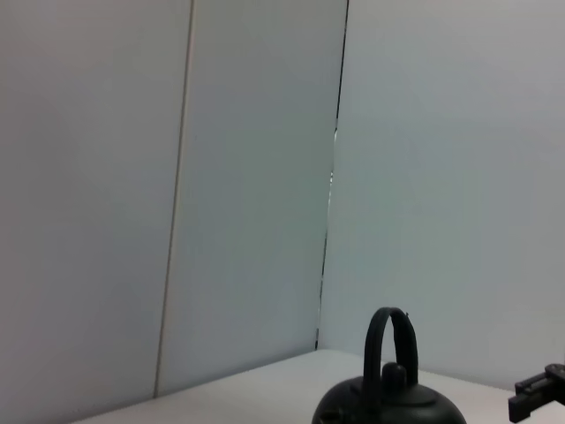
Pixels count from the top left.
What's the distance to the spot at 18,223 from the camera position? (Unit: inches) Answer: Looks like 19.3in.
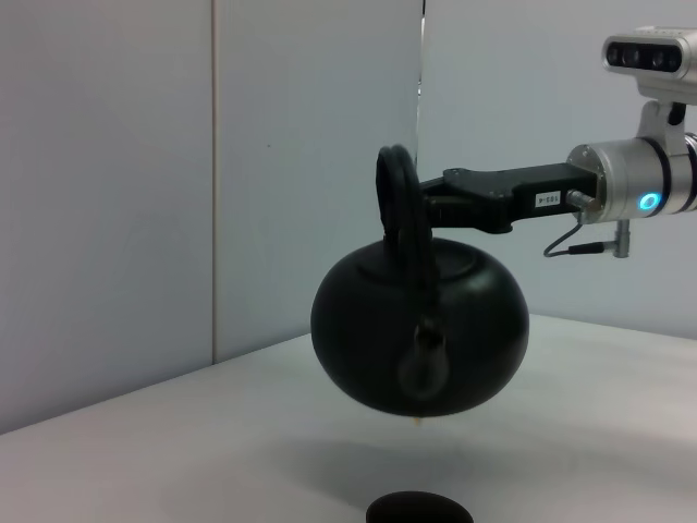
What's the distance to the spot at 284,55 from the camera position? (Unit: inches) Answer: Looks like 26.3in.
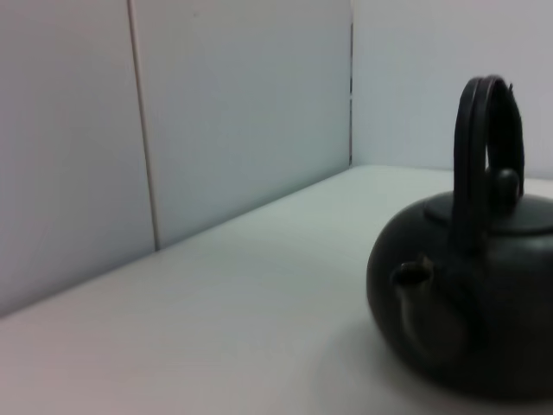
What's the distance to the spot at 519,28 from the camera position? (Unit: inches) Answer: Looks like 25.3in.
